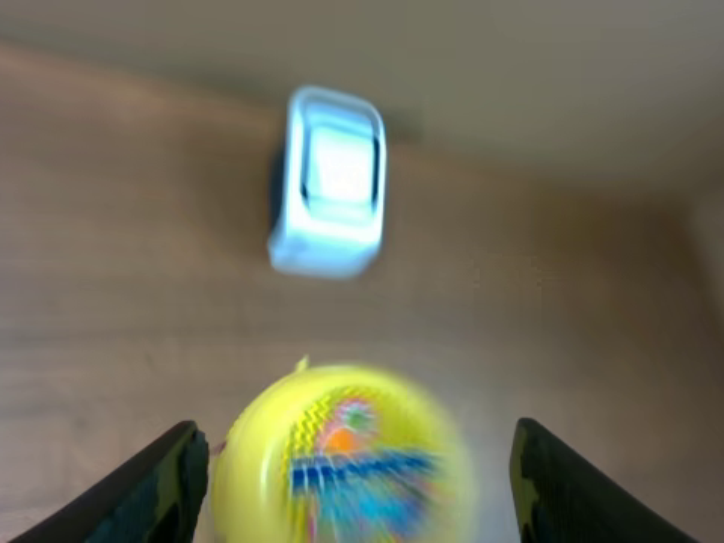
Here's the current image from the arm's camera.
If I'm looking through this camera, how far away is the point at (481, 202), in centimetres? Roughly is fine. 61
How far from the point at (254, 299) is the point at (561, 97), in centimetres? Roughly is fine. 40
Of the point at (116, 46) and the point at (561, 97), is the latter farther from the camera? Yes.
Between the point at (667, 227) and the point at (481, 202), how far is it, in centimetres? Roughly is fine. 45
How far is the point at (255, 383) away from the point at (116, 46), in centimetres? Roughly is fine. 30
